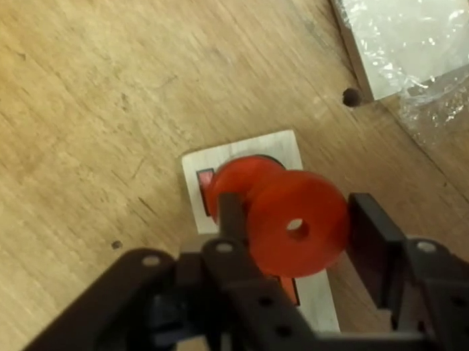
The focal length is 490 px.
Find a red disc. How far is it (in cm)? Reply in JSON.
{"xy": [299, 207], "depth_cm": 16.4}
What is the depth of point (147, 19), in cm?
23.3
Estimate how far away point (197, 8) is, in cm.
23.2
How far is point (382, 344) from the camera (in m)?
0.09
